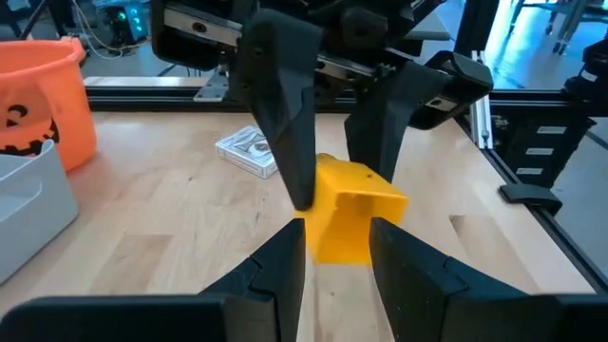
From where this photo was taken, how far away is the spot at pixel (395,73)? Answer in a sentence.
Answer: It's 6.3 inches away.
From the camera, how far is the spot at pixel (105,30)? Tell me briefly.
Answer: Around 151.1 inches.
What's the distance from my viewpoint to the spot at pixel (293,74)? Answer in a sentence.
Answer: The camera is 5.2 inches from the spot at pixel (293,74).
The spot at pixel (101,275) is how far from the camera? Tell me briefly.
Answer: Maybe 10.4 inches.
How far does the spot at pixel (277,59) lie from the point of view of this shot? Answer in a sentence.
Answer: It's about 5.1 inches away.
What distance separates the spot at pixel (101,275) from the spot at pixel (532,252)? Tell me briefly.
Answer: Close to 15.4 inches.
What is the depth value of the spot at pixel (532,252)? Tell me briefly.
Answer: 11.2 inches from the camera.
